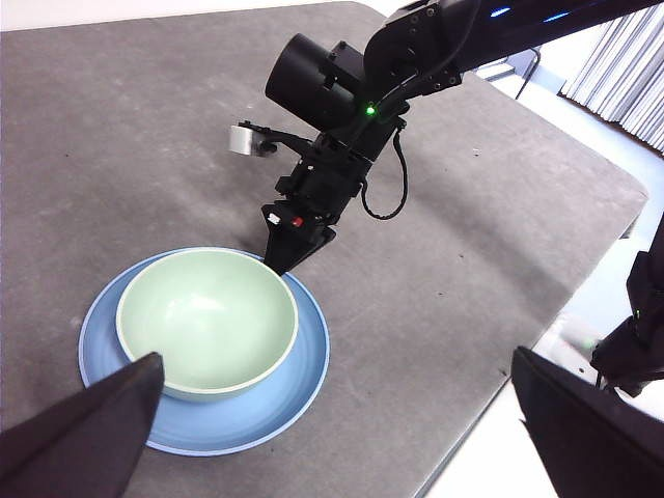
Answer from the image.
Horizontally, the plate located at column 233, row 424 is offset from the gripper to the left.
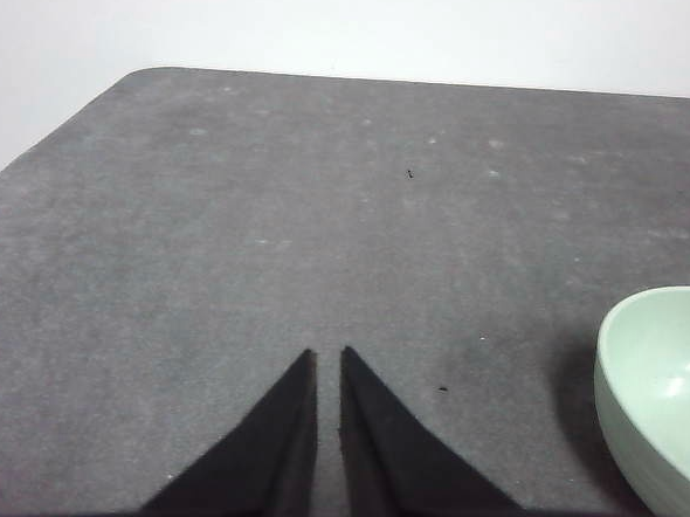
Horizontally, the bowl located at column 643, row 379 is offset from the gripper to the right.
